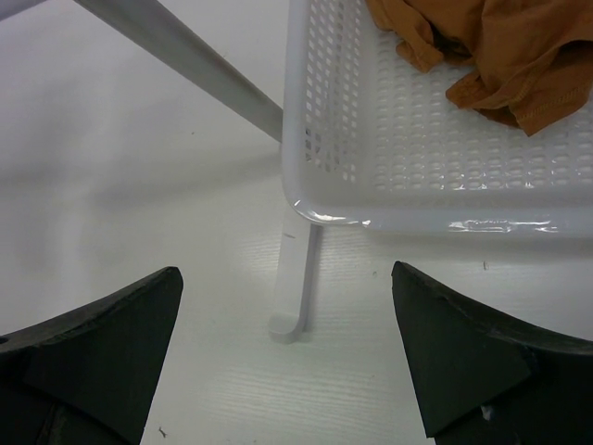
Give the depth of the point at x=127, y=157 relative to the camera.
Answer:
48.2 cm.
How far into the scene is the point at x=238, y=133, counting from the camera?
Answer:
41.9 cm.
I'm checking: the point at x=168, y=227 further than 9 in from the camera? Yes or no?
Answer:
Yes.
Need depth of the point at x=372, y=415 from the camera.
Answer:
32.3 cm.
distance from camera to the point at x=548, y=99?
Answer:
26.2 cm.
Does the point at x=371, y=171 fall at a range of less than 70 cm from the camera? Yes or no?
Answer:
Yes.
